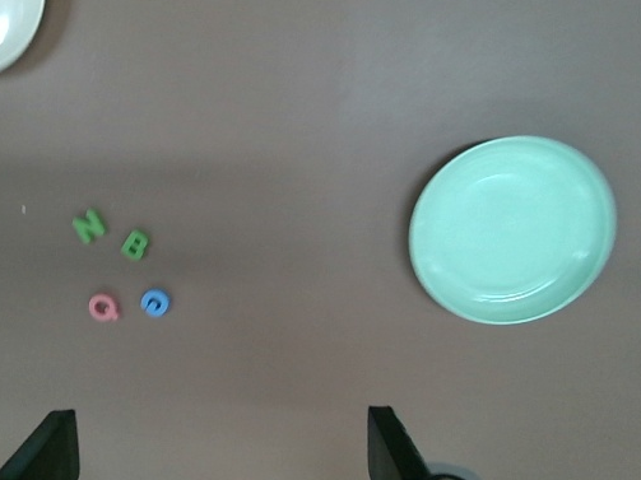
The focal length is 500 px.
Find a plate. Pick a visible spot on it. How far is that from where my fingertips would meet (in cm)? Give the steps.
Where the fingertips would meet: pixel (222, 417), depth ~ 16.4 cm
Plate: pixel (514, 223), depth ~ 51.9 cm
Forward = object depth - fingertip depth = 51.9 - 16.4 = 35.5 cm
Right of the fingertips ~ 28.5 cm
Down from the fingertips ~ -7.5 cm
Distance = sqrt(forward**2 + right**2 + down**2) = sqrt(35.5**2 + 28.5**2 + (-7.5)**2) = 46.1 cm
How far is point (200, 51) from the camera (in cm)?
51.4
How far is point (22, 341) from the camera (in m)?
0.621
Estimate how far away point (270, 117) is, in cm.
52.3
